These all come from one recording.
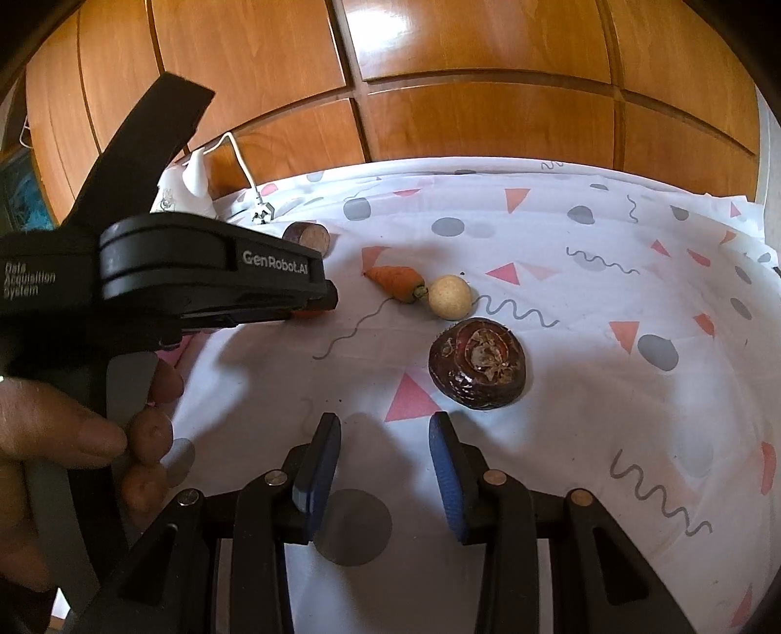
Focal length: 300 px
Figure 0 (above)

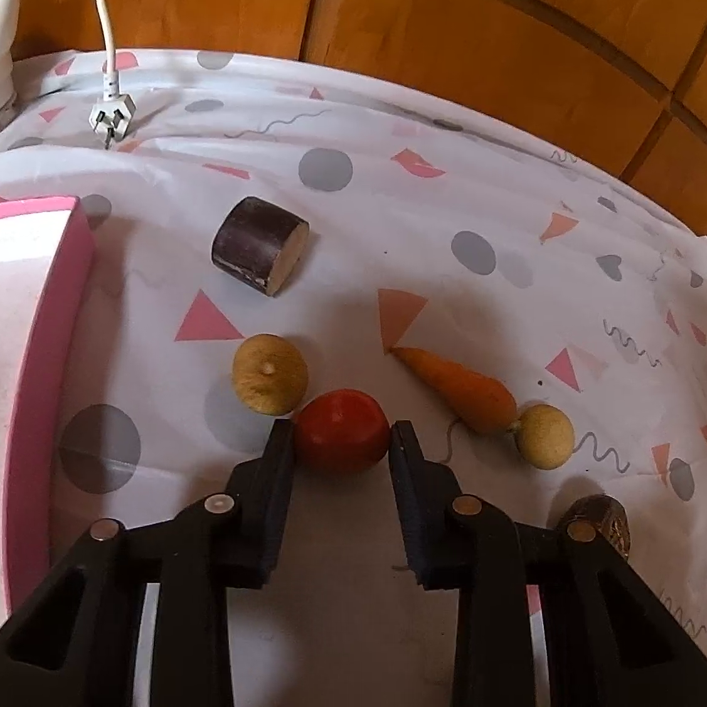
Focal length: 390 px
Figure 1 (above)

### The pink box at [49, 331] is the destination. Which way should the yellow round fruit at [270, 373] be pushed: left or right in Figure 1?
Left.

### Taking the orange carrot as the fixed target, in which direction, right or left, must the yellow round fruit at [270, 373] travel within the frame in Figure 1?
Right.

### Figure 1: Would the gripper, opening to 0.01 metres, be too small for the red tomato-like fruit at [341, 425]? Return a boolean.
True

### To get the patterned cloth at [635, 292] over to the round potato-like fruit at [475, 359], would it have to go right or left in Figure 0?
Left.

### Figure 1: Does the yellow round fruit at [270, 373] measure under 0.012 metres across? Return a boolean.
False

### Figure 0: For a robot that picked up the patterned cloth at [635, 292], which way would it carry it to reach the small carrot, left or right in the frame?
Left.

